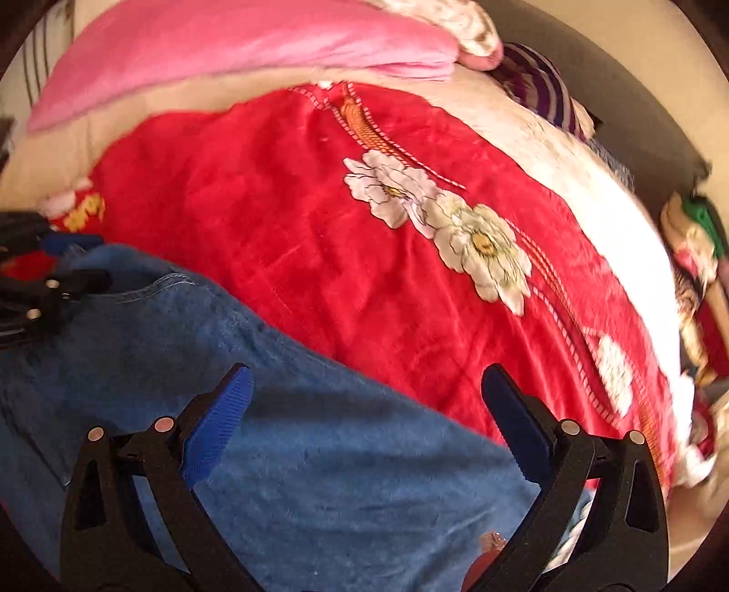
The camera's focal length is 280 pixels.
The distance from the camera to the pants located at (319, 478) is 4.6 inches.
In this photo, of the surface at (409, 386) and the surface at (410, 446), the more distant one is the surface at (409, 386).
Checking the surface at (466, 105) against the surface at (485, 305), the farther from the camera turns out to be the surface at (466, 105).
In this photo, of the surface at (206, 294) and the surface at (422, 71), the one closer to the camera is the surface at (206, 294).
The surface at (207, 164) is at a depth of 7.1 inches.
